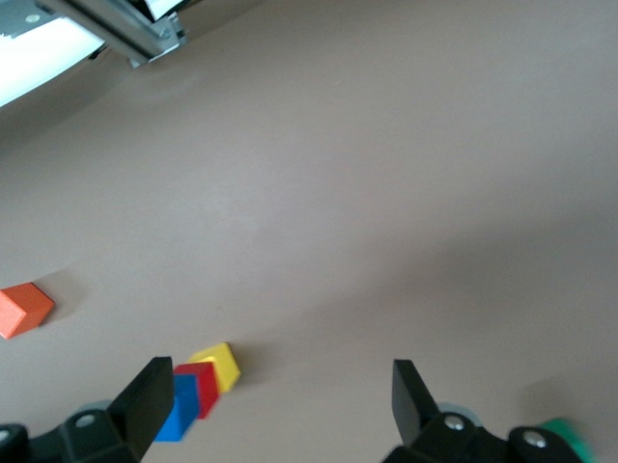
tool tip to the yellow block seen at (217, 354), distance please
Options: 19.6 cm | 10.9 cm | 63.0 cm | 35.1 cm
35.1 cm
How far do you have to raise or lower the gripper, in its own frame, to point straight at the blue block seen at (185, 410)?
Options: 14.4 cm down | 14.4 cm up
14.4 cm down
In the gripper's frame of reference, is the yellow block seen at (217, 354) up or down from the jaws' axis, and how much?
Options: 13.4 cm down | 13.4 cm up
13.4 cm down
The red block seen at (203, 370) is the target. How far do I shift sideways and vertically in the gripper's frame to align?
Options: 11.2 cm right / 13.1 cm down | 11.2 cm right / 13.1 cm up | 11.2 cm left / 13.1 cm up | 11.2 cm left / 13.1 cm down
11.2 cm left / 13.1 cm down
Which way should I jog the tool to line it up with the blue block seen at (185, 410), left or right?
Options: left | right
left
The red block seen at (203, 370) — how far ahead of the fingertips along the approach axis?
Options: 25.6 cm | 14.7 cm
25.6 cm
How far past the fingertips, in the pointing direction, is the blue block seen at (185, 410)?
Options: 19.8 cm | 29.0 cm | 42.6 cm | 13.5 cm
19.8 cm
